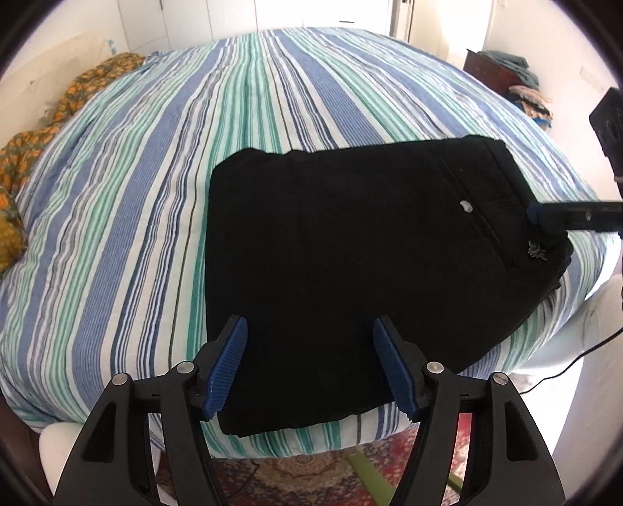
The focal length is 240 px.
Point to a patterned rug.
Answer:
[304,479]

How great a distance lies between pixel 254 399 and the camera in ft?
0.382

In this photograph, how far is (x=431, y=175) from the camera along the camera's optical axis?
0.626 ft

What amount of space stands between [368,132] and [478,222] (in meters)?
0.209

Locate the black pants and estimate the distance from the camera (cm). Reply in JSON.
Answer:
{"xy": [351, 265], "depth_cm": 15.6}

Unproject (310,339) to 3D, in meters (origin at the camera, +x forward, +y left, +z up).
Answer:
(0.133, -0.001, -0.047)

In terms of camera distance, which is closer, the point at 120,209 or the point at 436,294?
the point at 436,294

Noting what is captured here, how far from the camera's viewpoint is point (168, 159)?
0.290 metres

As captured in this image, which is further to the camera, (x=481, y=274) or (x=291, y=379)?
(x=481, y=274)

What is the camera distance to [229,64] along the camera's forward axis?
54.3cm

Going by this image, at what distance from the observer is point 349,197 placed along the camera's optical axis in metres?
0.187

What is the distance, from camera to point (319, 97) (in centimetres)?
35.7

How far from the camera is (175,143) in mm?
309

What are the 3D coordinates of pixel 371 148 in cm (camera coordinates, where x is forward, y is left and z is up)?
(21.8, -6.2, 10.9)

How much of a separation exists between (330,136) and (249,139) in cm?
11.3

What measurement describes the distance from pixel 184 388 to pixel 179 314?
11.6 cm

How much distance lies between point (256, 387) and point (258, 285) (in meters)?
0.064

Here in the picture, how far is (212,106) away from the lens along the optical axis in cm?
36.2

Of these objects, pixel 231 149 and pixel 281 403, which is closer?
pixel 281 403
